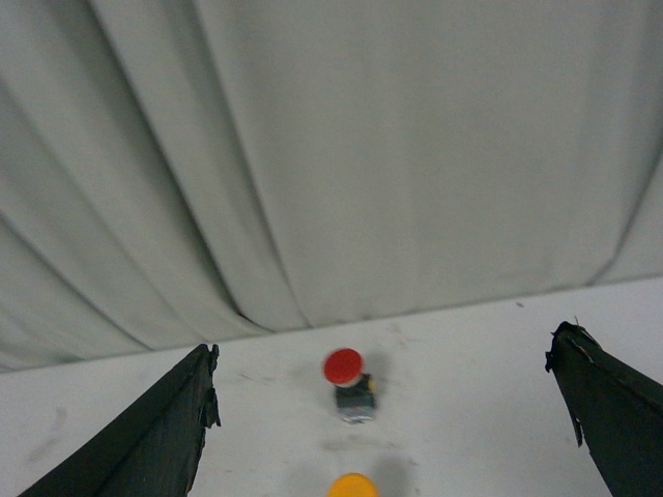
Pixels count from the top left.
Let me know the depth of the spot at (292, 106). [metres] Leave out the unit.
0.307
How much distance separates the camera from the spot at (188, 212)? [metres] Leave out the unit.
0.381
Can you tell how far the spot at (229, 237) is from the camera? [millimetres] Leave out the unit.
388
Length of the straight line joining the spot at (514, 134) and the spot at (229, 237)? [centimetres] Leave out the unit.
26.0
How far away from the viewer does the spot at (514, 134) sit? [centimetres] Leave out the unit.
32.1
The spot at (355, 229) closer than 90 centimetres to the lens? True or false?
True
